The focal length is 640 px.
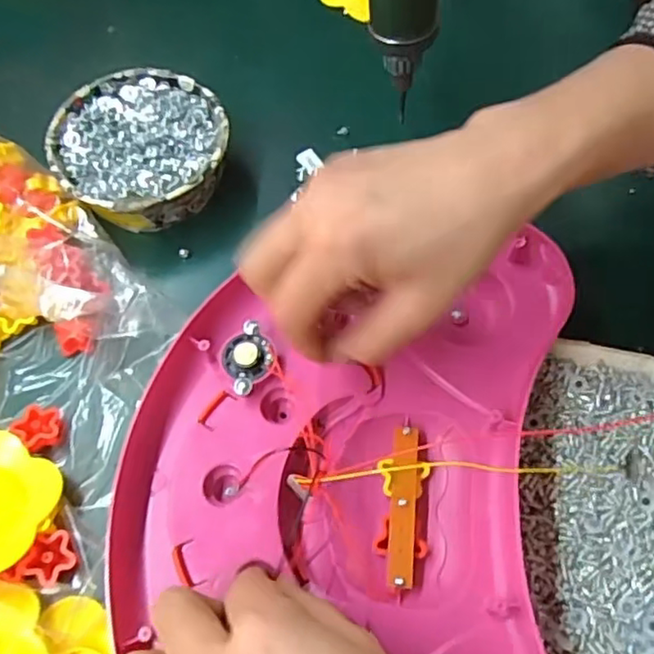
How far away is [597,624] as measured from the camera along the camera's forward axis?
1.024 ft

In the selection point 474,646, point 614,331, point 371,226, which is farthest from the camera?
point 614,331

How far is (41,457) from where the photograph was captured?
0.355 m

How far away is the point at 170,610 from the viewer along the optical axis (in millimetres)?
255

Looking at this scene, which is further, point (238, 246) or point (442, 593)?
point (238, 246)

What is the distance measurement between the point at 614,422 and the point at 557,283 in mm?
85

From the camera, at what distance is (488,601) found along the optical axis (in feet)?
0.994

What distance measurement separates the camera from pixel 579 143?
0.269 metres

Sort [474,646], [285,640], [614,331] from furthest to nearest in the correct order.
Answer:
[614,331] → [474,646] → [285,640]

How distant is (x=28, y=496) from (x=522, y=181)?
29.4 cm

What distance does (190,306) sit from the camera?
436 mm

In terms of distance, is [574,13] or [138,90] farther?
[574,13]

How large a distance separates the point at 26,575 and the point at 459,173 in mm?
289

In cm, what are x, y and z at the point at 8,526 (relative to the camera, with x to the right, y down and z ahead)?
(-16.4, 10.3, 32.9)

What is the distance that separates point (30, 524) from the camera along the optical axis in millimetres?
331

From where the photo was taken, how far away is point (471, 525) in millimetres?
325

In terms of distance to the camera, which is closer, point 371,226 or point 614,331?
point 371,226

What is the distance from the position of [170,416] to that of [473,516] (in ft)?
0.552

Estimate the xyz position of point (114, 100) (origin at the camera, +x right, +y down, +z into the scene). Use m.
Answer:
(-0.147, -0.156, 0.440)

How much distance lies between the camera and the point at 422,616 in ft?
0.998

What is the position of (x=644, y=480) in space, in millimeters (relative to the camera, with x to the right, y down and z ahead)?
(171, 83, 344)

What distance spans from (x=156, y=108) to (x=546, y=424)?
0.326 m

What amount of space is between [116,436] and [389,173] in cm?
22.3
